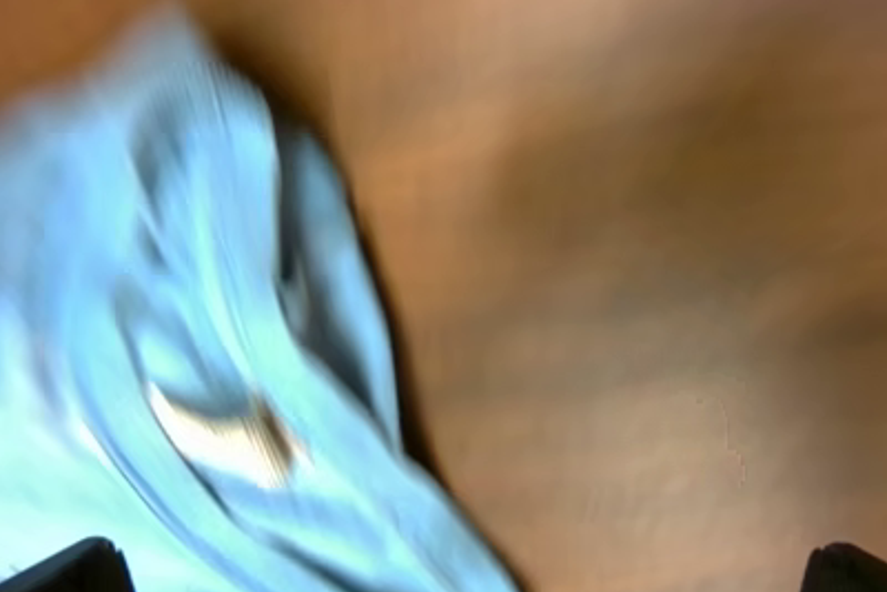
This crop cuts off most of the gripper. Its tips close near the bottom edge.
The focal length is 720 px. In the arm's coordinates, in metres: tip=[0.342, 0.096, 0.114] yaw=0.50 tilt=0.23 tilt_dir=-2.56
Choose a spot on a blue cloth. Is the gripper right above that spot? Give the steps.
Blue cloth: at (87, 264)
Going straight down, the gripper lands at: (566, 259)
Offset right in the picture ≈ -0.147 m
Offset up in the picture ≈ -0.011 m
Picture right, in the arm's axes = (cos(yaw), sin(yaw)) = (cos(0.50), sin(0.50)) = (0.878, 0.479)
Picture up, in the arm's axes = (-sin(yaw), cos(yaw)) = (-0.479, 0.878)
Move = offset right * picture right + offset up * picture up = -0.147 * (0.878, 0.479) + (-0.011) * (-0.479, 0.878) = (-0.124, -0.080) m
New position = tip + move = (0.342, 0.096) + (-0.124, -0.080) = (0.218, 0.016) m
Length of the move = sqrt((-0.124)^2 + (-0.080)^2) = 0.148 m
Lined up (within 0.02 m)? 0.148 >= 0.02, so no
